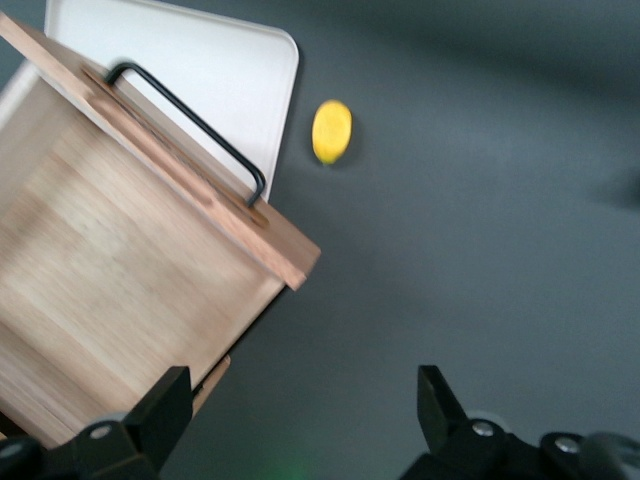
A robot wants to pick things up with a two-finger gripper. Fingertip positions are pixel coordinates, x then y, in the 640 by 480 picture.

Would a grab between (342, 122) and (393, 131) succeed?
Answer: No

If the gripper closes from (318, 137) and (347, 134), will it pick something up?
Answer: No

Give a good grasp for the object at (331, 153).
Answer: [[307, 134], [357, 136]]

